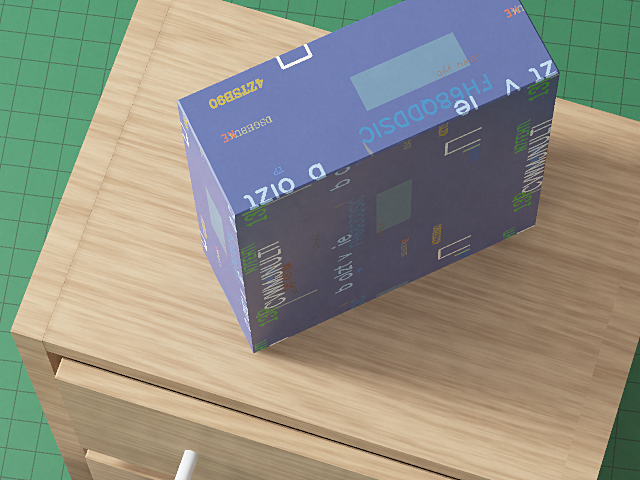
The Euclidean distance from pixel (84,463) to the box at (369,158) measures 1.5 feet.
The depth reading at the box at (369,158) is 3.8 feet.
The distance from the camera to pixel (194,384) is 4.4 feet.
